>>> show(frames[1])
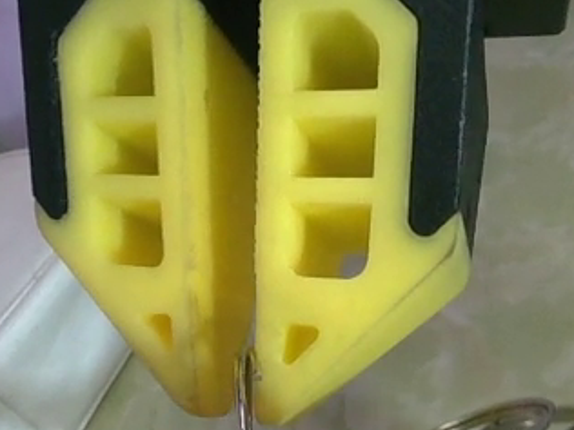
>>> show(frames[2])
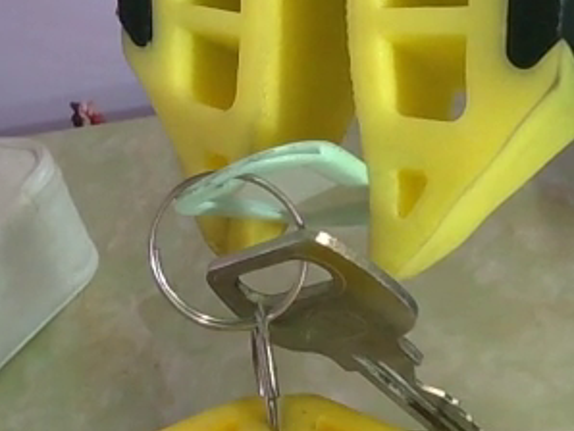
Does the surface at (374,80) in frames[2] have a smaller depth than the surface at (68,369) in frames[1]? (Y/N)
Y
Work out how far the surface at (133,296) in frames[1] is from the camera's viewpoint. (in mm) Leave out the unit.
101
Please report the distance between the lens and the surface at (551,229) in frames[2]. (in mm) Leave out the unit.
461
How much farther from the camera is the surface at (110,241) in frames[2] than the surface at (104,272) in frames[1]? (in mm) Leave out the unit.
458
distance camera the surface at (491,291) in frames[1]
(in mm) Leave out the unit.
366
